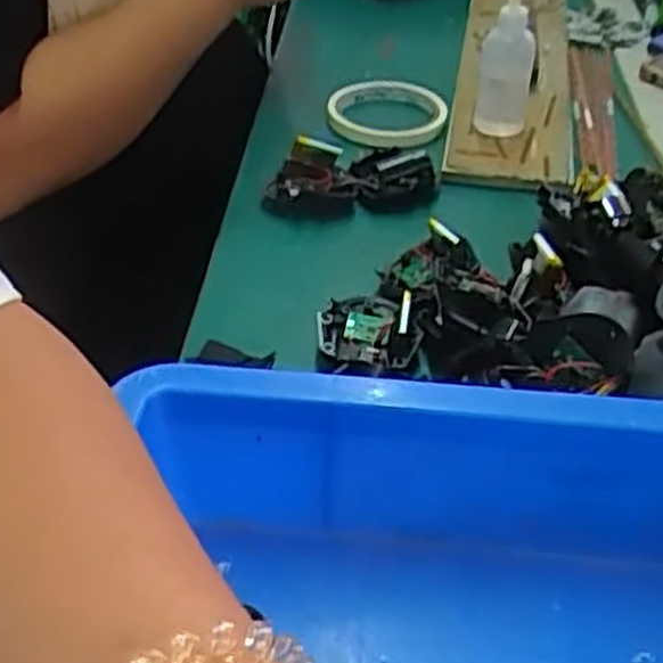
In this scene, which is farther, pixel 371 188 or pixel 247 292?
pixel 371 188

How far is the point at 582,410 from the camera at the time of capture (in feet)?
1.13

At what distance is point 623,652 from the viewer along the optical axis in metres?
0.35

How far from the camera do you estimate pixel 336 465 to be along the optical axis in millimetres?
363

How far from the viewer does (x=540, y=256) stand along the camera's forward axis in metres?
0.50

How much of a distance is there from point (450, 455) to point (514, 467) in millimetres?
26

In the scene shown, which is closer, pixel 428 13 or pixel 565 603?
pixel 565 603

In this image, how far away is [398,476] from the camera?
14.27 inches

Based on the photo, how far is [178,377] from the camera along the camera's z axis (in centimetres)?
35.4

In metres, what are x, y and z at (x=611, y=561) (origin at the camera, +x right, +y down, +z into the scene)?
(0.116, 0.095, 0.374)

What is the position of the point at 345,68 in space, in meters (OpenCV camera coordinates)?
(0.012, -0.228, 0.816)

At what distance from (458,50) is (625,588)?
0.56 m

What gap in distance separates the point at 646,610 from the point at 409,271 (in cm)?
24.4

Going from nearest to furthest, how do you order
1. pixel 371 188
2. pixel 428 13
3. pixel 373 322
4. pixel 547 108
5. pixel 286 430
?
pixel 286 430, pixel 373 322, pixel 371 188, pixel 547 108, pixel 428 13

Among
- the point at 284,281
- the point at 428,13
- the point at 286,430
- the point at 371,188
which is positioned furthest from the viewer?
the point at 428,13

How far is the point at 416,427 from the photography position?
34.8cm

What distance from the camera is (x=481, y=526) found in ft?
1.23

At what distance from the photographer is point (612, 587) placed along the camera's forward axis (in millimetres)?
369

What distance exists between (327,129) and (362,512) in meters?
0.41

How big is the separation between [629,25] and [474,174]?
365mm

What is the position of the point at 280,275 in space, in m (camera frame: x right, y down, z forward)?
(-0.031, -0.034, 0.564)

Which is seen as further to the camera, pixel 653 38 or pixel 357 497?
pixel 653 38

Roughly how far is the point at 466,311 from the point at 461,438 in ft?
0.47
